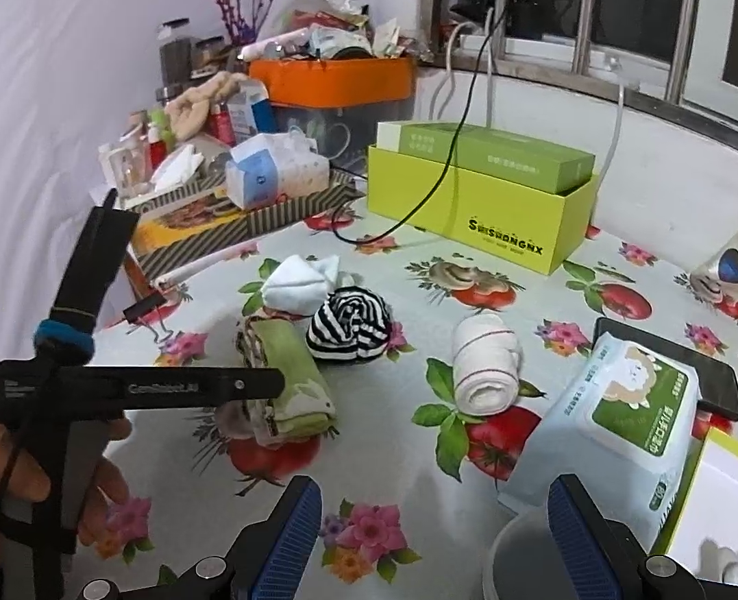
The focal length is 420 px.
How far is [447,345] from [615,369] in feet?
0.49

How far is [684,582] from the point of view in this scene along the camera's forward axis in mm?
50

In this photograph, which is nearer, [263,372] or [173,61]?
[263,372]

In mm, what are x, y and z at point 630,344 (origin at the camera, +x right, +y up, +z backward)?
(174, -25, -243)

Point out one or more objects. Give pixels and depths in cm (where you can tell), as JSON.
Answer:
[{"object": "tub", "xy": [533, 582], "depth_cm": 13.7}, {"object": "table", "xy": [364, 592], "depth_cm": 18.7}, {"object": "green cloth", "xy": [288, 380]}, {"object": "wipes pack", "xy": [619, 428], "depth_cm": 19.2}]

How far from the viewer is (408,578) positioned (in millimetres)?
193

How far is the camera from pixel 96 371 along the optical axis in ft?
0.52

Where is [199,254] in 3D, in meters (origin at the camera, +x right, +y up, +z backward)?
(-0.215, 0.063, -0.505)

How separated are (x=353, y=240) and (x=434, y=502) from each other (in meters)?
0.33

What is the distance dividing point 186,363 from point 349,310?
6.05 inches

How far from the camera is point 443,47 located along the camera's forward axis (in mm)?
612

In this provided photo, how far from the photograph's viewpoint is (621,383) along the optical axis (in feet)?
0.71

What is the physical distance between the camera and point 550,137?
54.7 centimetres

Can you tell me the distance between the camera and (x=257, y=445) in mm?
274

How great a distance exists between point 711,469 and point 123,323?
1.856 feet

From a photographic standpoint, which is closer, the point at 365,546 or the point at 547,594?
the point at 547,594

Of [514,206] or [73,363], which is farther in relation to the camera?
[514,206]

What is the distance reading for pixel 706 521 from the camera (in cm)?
18.6
